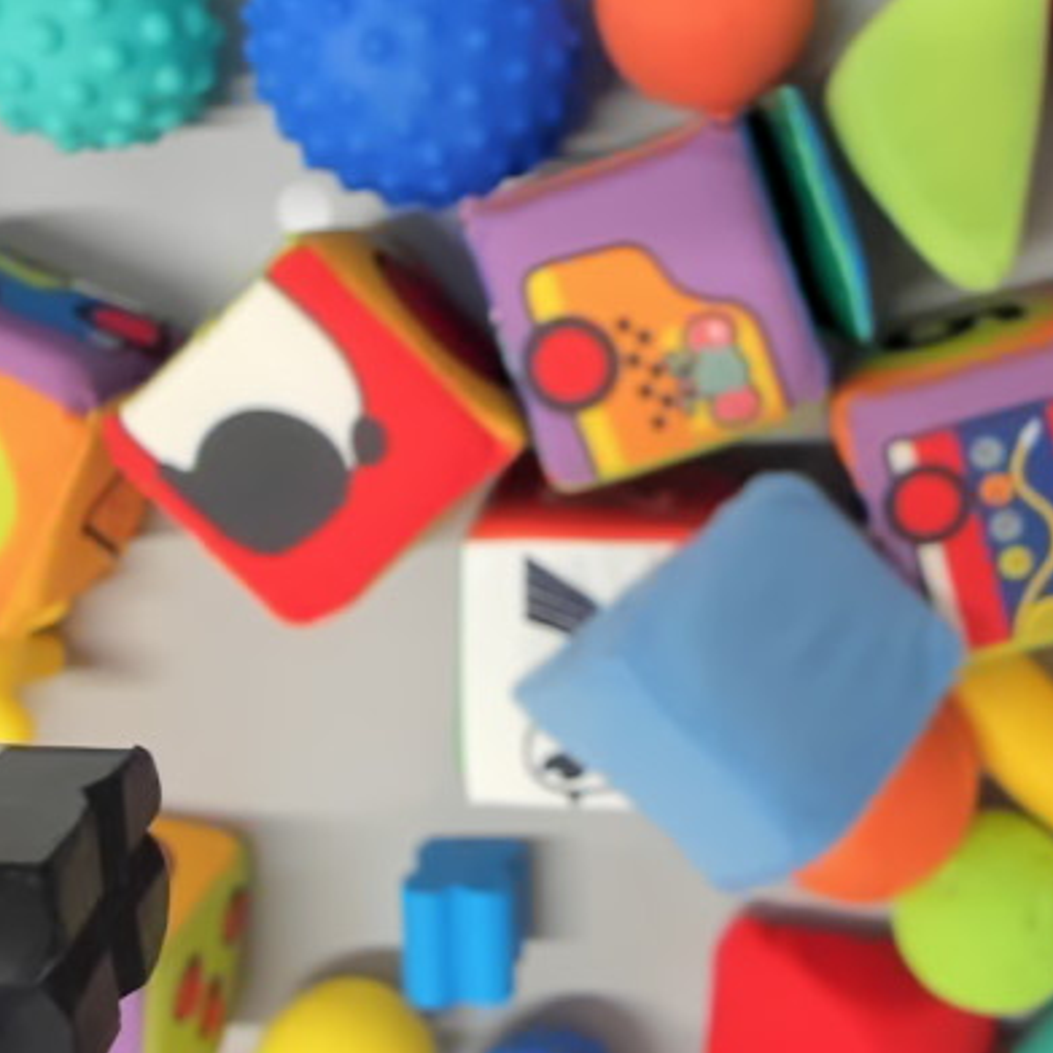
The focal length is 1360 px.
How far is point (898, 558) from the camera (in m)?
0.365
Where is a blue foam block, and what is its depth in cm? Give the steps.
Position in the image: (758, 685)
Edges: (635, 803), (885, 565)
Size in pixels = sqrt((885 - 635)^2 + (803 - 565)^2) = 345 px
True size: about 8.9 cm
Distance from the camera = focal length * true size / size in pixels = 1360 * 8.9 / 345 = 35.1 cm
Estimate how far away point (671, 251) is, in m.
0.341
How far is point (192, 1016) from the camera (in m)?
0.423
